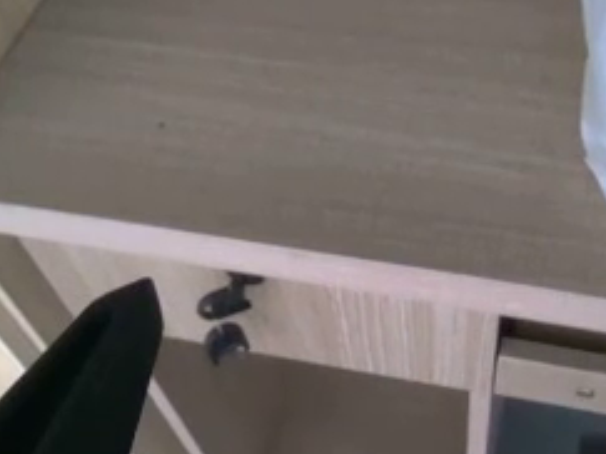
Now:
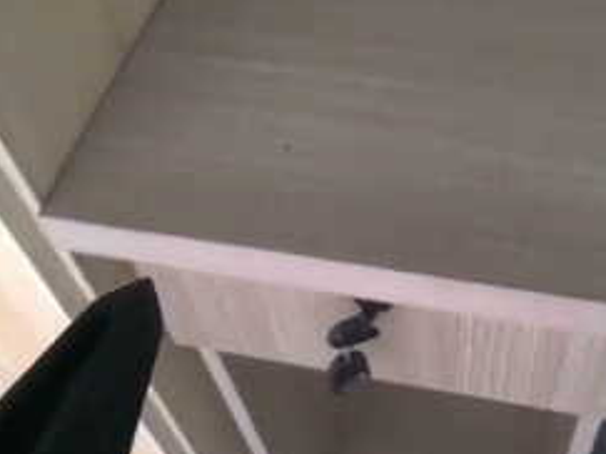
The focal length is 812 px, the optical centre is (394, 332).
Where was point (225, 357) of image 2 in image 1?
hidden
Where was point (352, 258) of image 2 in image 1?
[219, 231]
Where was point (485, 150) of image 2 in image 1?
[349, 127]
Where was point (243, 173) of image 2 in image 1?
[115, 149]
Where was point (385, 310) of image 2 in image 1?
[257, 283]
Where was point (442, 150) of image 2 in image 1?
[308, 127]
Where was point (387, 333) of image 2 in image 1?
[262, 305]
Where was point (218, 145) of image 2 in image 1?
[94, 123]
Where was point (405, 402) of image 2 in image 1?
[345, 389]
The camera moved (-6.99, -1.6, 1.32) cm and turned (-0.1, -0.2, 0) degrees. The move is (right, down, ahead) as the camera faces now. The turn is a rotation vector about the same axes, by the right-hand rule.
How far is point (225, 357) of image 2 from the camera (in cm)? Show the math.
In image 1: hidden, so can't triangulate
Estimated depth: about 59.1 cm
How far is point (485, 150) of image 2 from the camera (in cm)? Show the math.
In image 1: (349, 127)
Lens distortion: small
Corrected for the turn = (349, 127) rotated by (0.1, 0.2, 0) degrees = (352, 126)
Parallax in x = 352 - 485 = -133 px
Pixels from centre = 352 - 394 = -42 px
Depth = (focal length * move right - pixels from centre * move ahead) / parallax = (812 * (-6.99) - (-42) * 1.32) / (-133) = (-5675.88 - (-55.44)) / (-133) = -5620.44 / (-133) = 42.3 cm
